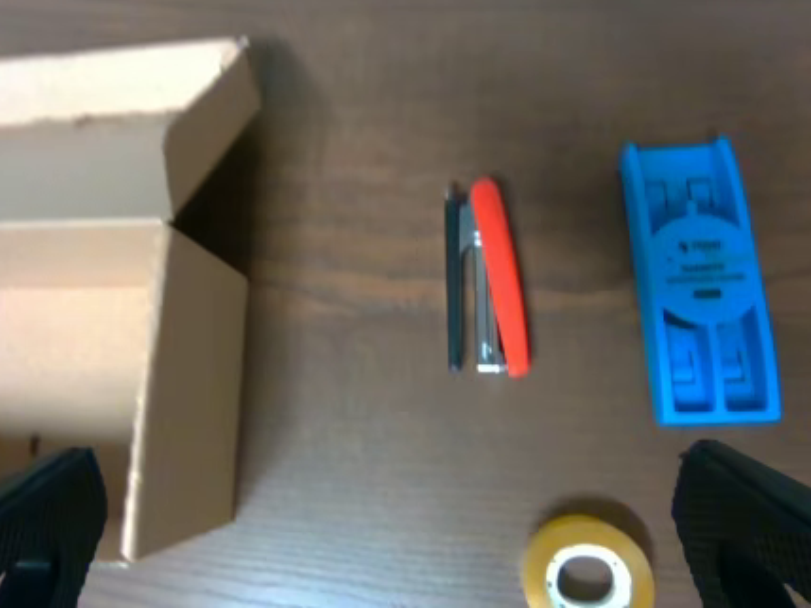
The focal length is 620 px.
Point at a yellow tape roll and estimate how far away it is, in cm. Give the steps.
Position in the image: (573, 539)
Endpoints: (522, 561), (647, 561)
Span in the image = 647 − 522 = 125 px
Physical span ≈ 5.6 cm
Distance = focal length × physical span / span in the image = 620 × 5.6 / 125 = 27.8 cm
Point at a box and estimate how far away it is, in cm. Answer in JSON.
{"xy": [16, 321], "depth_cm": 36.9}
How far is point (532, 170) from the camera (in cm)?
34.8
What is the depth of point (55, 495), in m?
0.083
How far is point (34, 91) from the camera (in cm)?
37.3
